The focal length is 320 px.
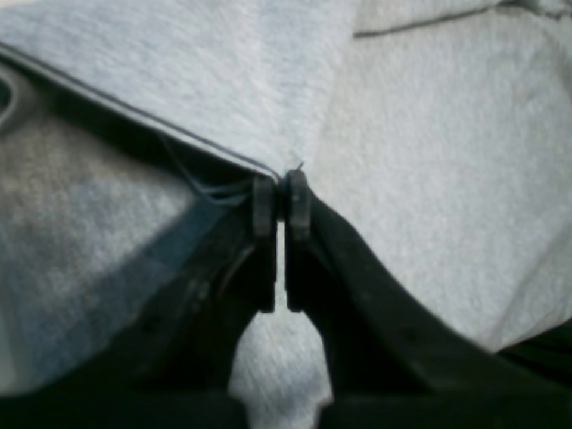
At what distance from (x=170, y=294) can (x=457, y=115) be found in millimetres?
237

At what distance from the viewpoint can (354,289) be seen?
6.8 centimetres

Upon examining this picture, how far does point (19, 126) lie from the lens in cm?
11.1

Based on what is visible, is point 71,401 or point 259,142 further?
point 259,142

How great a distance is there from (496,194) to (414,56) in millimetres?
119

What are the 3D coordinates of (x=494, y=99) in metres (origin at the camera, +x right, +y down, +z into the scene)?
(0.163, -0.090, 0.254)

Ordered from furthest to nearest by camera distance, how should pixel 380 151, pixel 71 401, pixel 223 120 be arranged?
pixel 380 151 → pixel 223 120 → pixel 71 401

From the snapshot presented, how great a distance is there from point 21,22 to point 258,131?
8.6cm

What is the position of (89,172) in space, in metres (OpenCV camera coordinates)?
(-0.073, -0.016, 0.120)

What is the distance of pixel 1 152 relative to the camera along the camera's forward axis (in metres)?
0.111

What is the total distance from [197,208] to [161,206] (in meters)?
0.014

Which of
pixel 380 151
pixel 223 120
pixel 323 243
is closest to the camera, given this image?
pixel 323 243

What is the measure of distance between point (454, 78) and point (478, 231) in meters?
0.111

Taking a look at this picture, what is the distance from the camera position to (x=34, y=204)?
0.113 m

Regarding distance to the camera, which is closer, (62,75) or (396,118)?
(62,75)

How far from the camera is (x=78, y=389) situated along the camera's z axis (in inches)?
1.97

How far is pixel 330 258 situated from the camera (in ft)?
0.259

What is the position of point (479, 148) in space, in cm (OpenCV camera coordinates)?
(14.4, -4.9, 24.1)

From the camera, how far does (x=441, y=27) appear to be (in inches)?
9.12

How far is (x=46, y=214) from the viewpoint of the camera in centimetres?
11.3

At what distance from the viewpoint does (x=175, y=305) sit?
0.067m

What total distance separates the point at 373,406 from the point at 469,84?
10.51 inches

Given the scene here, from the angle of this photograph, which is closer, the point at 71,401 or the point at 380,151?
the point at 71,401
